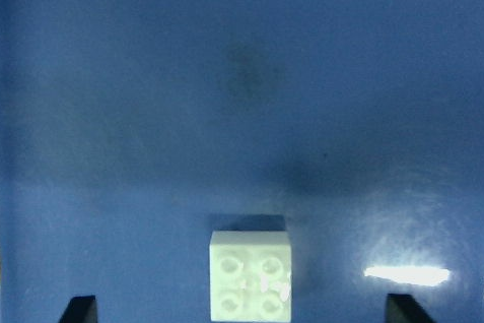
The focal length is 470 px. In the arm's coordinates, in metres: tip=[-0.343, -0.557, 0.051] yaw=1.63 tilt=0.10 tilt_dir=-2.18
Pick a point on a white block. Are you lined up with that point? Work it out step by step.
White block: at (250, 261)
Spot straight below the gripper: (244, 260)
Error right in the image ≈ 0.002 m
Error up in the image ≈ 0.000 m
Image right, in the arm's axes = (cos(yaw), sin(yaw)) = (cos(1.63), sin(1.63)) = (-0.059, 0.998)
Image up, in the arm's axes = (-sin(yaw), cos(yaw)) = (-0.998, -0.059)
Move = error right * image right + error up * image up = 0.002 * (-0.059, 0.998) + 0.000 * (-0.998, -0.059) = (0.000, 0.002) m
Target = tip + move = (-0.343, -0.557) + (0.000, 0.002) = (-0.343, -0.555) m
Length of the move = sqrt(0.000^2 + 0.002^2) = 0.002 m
Lined up (within 0.02 m)? 0.002 < 0.02, so yes
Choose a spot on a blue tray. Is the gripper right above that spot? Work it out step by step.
Blue tray: at (137, 71)
Spot straight below the gripper: (244, 260)
Error right in the image ≈ -0.048 m
Error up in the image ≈ 0.084 m
Image right, in the arm's axes = (cos(yaw), sin(yaw)) = (cos(1.63), sin(1.63)) = (-0.059, 0.998)
Image up, in the arm's axes = (-sin(yaw), cos(yaw)) = (-0.998, -0.059)
Move = error right * image right + error up * image up = -0.048 * (-0.059, 0.998) + 0.084 * (-0.998, -0.059) = (-0.081, -0.053) m
Target = tip + move = (-0.343, -0.557) + (-0.081, -0.053) = (-0.424, -0.610) m
Length of the move = sqrt((-0.081)^2 + (-0.053)^2) = 0.097 m
Lined up (within 0.02 m)? 0.097 >= 0.02, so no
